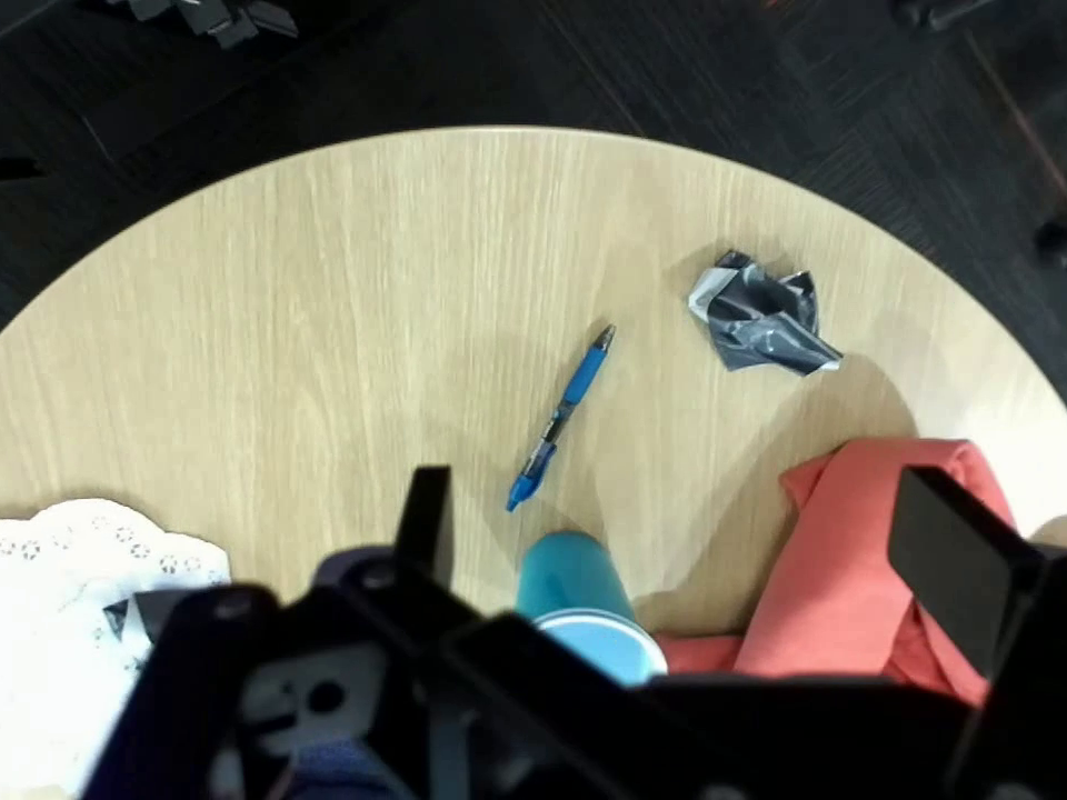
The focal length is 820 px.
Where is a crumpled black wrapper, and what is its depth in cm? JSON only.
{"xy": [763, 318], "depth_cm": 47.5}
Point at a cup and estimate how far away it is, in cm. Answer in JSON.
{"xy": [568, 578], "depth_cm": 46.6}
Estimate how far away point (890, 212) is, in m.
1.334
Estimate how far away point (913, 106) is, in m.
1.273
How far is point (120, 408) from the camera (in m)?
0.508
